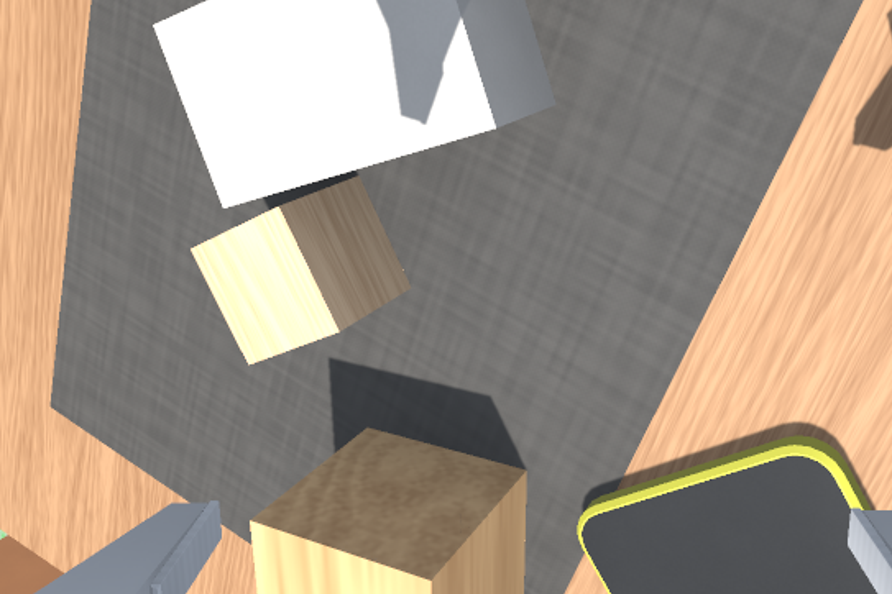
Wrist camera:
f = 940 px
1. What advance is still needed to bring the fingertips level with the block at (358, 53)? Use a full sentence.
Moving straight along its axis, the tool tip reaches the level of the block at (358, 53) after 9.5cm.
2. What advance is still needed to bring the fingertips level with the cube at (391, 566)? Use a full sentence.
Moving straight along its axis, the tool tip reaches the level of the cube at (391, 566) after 8.2cm.
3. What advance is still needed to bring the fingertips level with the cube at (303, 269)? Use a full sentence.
Moving straight along its axis, the tool tip reaches the level of the cube at (303, 269) after 10.7cm.
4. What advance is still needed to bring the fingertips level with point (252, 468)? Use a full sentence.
Moving straight along its axis, the tool tip reaches the level of point (252, 468) after 17.1cm.
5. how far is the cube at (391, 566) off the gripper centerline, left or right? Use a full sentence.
I need to move sideways to line up with the cube at (391, 566), and the move is 3.5cm left.
